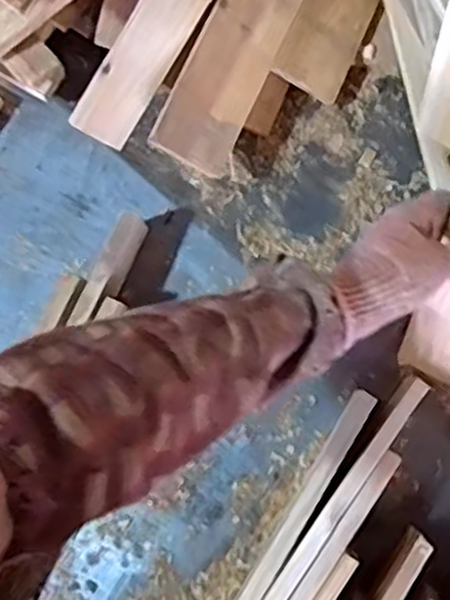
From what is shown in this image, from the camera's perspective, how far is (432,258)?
512 mm

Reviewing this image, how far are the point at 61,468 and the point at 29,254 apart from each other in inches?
15.34

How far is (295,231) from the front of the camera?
68.5 cm

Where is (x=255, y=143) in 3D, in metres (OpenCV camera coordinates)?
(0.031, -0.155, 0.712)

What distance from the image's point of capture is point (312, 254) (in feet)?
2.221

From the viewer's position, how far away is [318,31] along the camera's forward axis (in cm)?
66.7

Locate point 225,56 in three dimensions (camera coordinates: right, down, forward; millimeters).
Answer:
(2, -219, 644)

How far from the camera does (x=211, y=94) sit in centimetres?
64.4

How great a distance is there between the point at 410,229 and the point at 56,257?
0.359m

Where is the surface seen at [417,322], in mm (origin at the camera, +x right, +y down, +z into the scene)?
(163, 18, 608)

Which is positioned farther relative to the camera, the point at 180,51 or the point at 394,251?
the point at 180,51

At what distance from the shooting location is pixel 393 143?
2.263 feet

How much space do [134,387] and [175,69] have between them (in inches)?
13.83

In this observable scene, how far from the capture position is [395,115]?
0.690 m

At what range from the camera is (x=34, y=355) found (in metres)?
0.395

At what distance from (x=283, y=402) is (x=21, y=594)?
0.891 feet

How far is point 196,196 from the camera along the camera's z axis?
2.316 ft

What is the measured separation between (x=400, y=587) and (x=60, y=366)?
32.8 cm

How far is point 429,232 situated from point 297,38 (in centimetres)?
24.6
